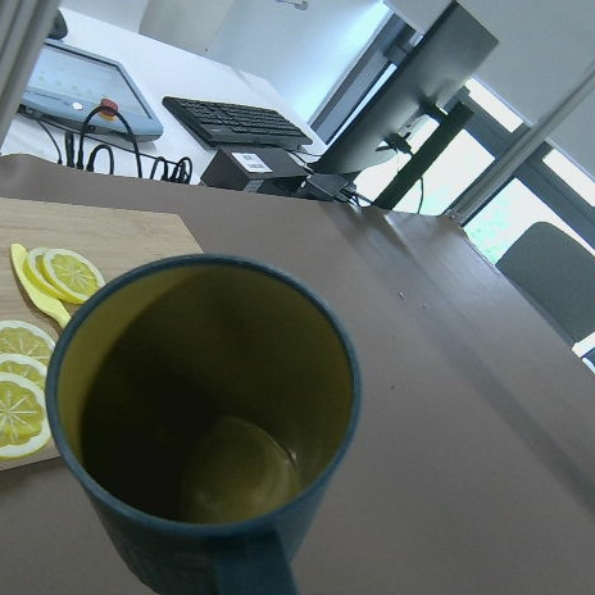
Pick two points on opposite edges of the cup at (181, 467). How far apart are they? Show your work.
True span ≈ 9.7 cm
Edge pixels: (148, 586), (240, 259)
Span in pixels = √((240 - 148)² + (586 - 259)²) = 340 px
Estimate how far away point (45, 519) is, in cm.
35.9
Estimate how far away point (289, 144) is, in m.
1.41
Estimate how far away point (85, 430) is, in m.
0.18
